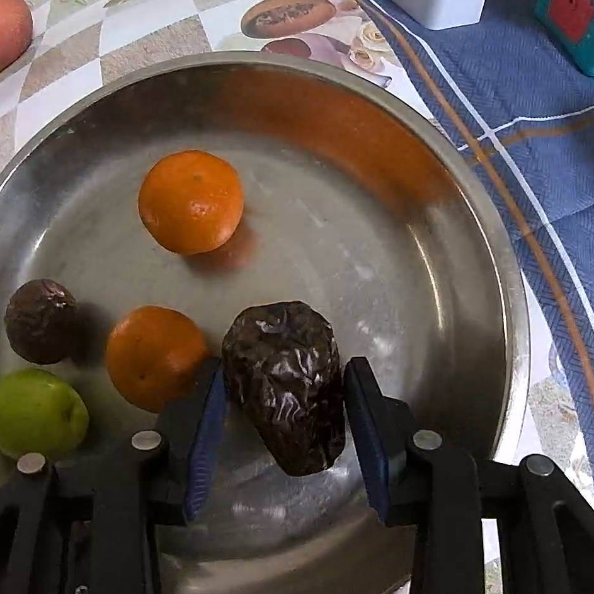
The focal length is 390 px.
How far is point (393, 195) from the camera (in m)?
0.14
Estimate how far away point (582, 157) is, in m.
0.14
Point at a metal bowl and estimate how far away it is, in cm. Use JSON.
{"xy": [366, 221], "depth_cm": 14.3}
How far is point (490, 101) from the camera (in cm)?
14.9
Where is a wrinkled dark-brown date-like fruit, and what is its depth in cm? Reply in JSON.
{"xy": [278, 352], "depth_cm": 10.1}
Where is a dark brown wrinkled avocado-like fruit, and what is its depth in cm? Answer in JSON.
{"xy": [40, 318], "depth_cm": 12.5}
